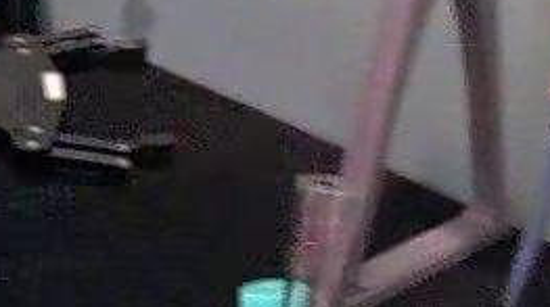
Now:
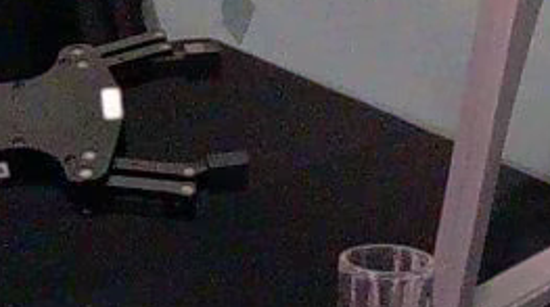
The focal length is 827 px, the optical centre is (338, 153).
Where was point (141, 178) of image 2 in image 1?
[80, 151]
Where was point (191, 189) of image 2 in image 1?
[127, 162]
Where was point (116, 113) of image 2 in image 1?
[57, 95]
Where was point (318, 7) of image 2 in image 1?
[219, 21]
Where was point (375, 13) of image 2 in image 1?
[273, 29]
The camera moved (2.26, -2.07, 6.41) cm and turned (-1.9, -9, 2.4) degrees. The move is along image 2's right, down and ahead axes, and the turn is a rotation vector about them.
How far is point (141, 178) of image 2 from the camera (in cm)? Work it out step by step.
Same point in image 1: (80, 151)
Lens distortion: small
With the camera's turn undone = (80, 151) rotated by (1.9, 9, -2.4) degrees = (216, 132)
Disparity in x = 216 - 141 = 75 px
Pixels from centre = 216 - 338 = -122 px
Depth = (focal length * move right - pixels from centre * move ahead) / disparity = (827 * 2.26 - (-122) * 6.41) / 75 = (1869.02 - (-782.02)) / 75 = 2651.04 / 75 = 35.3 cm
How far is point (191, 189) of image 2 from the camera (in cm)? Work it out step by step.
Same point in image 1: (127, 162)
Lens distortion: small
With the camera's turn undone = (127, 162) rotated by (1.9, 9, -2.4) degrees = (261, 141)
Disparity in x = 261 - 191 = 70 px
Pixels from centre = 261 - 338 = -77 px
Depth = (focal length * move right - pixels from centre * move ahead) / disparity = (827 * 2.26 - (-77) * 6.41) / 70 = (1869.02 - (-493.57)) / 70 = 2362.59 / 70 = 33.8 cm
